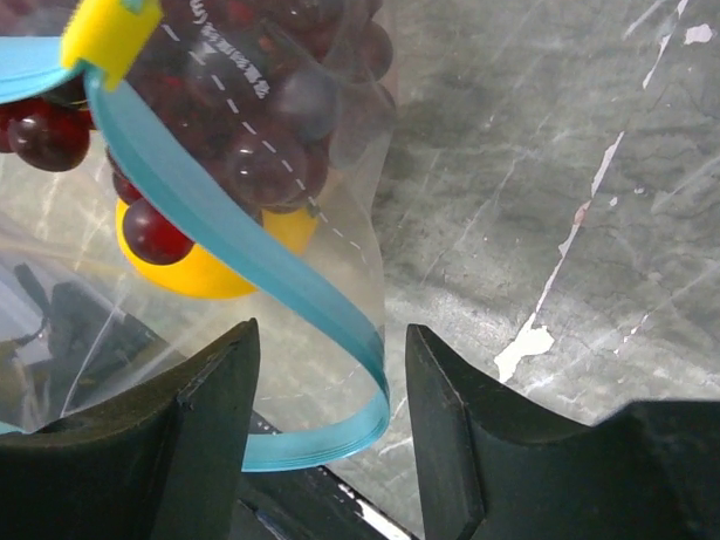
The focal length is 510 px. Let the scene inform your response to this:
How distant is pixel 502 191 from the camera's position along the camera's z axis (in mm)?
215

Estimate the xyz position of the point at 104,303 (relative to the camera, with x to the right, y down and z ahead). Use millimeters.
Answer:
(-196, 26, 386)

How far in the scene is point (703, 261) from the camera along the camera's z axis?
181 mm

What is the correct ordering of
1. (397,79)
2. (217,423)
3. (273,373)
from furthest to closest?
(273,373)
(397,79)
(217,423)

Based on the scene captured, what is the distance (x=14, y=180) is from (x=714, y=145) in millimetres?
497

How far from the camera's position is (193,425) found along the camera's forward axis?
0.086 meters

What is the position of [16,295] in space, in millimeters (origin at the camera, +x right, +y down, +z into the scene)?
(-308, 23, 448)

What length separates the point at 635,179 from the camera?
18.8cm

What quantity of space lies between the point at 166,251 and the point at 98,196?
27.9 centimetres

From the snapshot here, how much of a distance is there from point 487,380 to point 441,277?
139 millimetres

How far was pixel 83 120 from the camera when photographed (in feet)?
0.478

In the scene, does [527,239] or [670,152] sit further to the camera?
[527,239]

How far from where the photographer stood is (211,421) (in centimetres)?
9.6

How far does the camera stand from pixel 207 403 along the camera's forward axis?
0.307ft

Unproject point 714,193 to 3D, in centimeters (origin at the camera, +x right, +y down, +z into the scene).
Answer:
(12.3, -2.6, 17.6)

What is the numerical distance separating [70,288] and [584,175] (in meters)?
0.383

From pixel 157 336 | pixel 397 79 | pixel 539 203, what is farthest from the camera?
pixel 157 336

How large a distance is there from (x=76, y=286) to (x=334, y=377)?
248 mm

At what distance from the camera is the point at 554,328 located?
212mm

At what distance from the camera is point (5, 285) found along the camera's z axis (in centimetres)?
45.9

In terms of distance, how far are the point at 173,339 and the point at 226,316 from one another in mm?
59

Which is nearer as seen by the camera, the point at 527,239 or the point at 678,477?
the point at 678,477

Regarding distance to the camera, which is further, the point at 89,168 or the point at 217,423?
the point at 89,168
